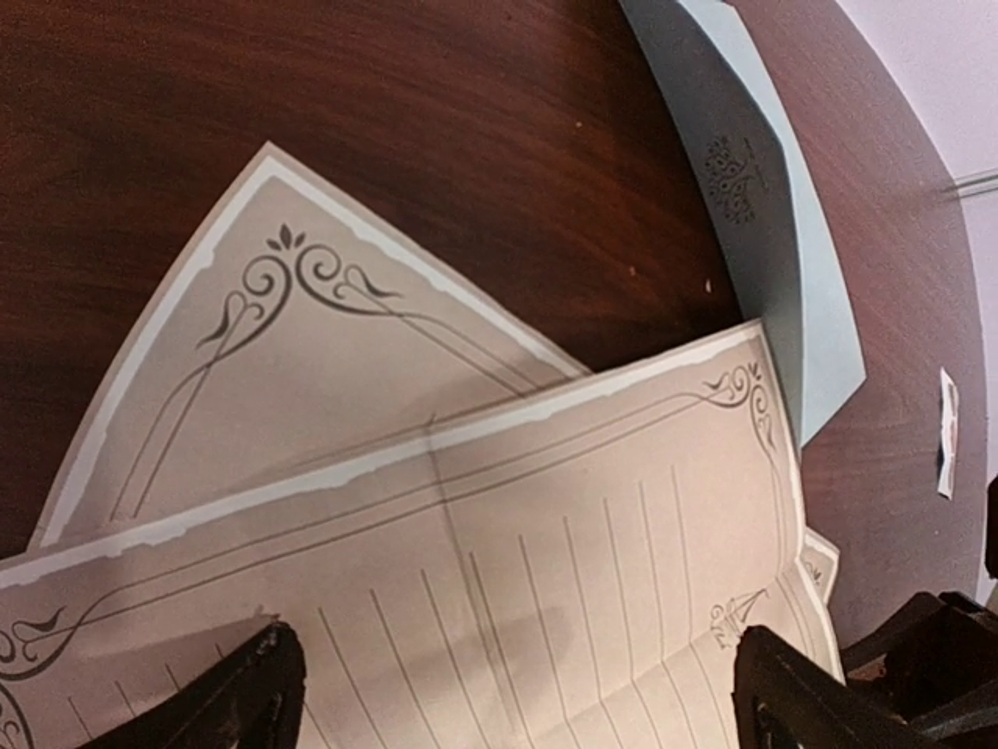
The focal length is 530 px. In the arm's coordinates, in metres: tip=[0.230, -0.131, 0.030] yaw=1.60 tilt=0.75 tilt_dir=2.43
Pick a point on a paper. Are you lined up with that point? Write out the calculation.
Paper: at (303, 336)
Where the gripper would land if lowered vertically: (468, 630)
Error right in the picture ≈ -0.036 m
Error up in the picture ≈ 0.064 m
Picture right, in the arm's axes = (cos(yaw), sin(yaw)) = (cos(1.60), sin(1.60)) = (-0.029, 1.000)
Picture up, in the arm's axes = (-sin(yaw), cos(yaw)) = (-1.000, -0.029)
Move = error right * picture right + error up * picture up = -0.036 * (-0.029, 1.000) + 0.064 * (-1.000, -0.029) = (-0.063, -0.038) m
Goal = tip + move = (0.230, -0.131) + (-0.063, -0.038) = (0.167, -0.169) m
Length of the move = sqrt((-0.063)^2 + (-0.038)^2) = 0.074 m
Lined up (within 0.02 m)? 0.074 >= 0.02, so no
